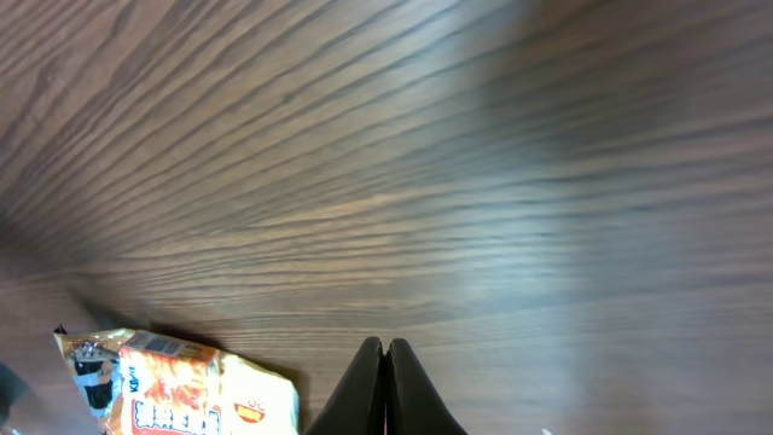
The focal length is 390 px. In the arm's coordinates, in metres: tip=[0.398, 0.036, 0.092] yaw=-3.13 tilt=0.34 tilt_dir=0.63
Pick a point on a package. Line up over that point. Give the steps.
Package: at (164, 386)
Where the gripper would land: (446, 169)
Offset right in the image ≈ -0.198 m
Offset up in the image ≈ -0.208 m
Image right, in the arm's axes = (cos(yaw), sin(yaw)) = (cos(-3.13), sin(-3.13)) = (-1.000, -0.012)
Image up, in the arm's axes = (-sin(yaw), cos(yaw)) = (0.012, -1.000)
Move = offset right * image right + offset up * image up = -0.198 * (-1.000, -0.012) + (-0.208) * (0.012, -1.000) = (0.196, 0.210) m
New position = tip + move = (0.398, 0.036) + (0.196, 0.210) = (0.594, 0.246) m
Length of the move = sqrt(0.196^2 + 0.210^2) = 0.287 m
Already lined up (within 0.02 m)? 0.287 >= 0.02, so no
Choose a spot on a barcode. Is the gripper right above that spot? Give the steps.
Barcode: at (160, 344)
Where the gripper would land: (446, 169)
Offset right in the image ≈ -0.210 m
Offset up in the image ≈ -0.184 m
Image right, in the arm's axes = (cos(yaw), sin(yaw)) = (cos(-3.13), sin(-3.13)) = (-1.000, -0.012)
Image up, in the arm's axes = (-sin(yaw), cos(yaw)) = (0.012, -1.000)
Move = offset right * image right + offset up * image up = -0.210 * (-1.000, -0.012) + (-0.184) * (0.012, -1.000) = (0.208, 0.187) m
New position = tip + move = (0.398, 0.036) + (0.208, 0.187) = (0.606, 0.223) m
Length of the move = sqrt(0.208^2 + 0.187^2) = 0.280 m
Lined up (within 0.02 m)? 0.280 >= 0.02, so no
